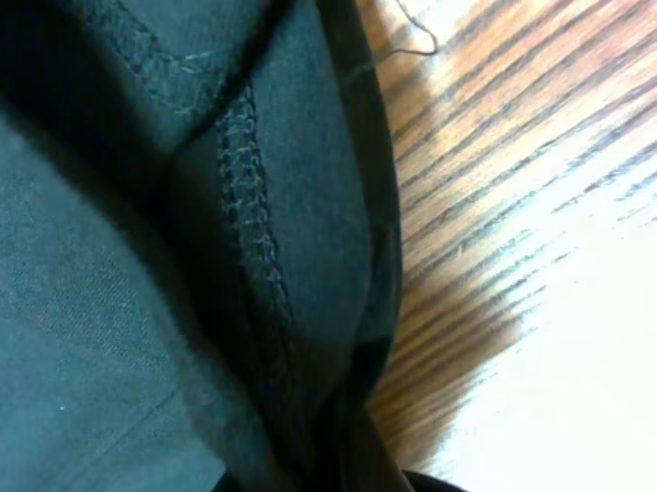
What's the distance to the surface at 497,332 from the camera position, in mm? 127 millimeters.
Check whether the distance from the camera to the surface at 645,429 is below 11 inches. yes
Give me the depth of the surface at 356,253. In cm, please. Depth: 12 centimeters.
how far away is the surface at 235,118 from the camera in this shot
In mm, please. It's about 111 millimeters away.
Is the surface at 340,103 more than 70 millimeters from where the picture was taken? yes
